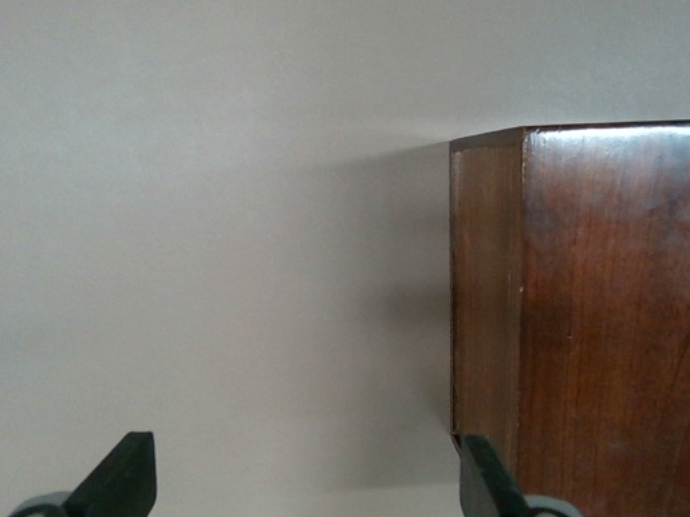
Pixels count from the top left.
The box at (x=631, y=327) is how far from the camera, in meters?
0.379 m.
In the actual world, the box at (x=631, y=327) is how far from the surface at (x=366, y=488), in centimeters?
38.4 cm.
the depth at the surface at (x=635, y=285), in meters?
0.374 m.
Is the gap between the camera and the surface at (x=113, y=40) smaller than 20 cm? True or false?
False.
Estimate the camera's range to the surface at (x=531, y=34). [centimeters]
54.5 cm.
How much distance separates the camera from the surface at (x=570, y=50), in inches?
21.6 in.
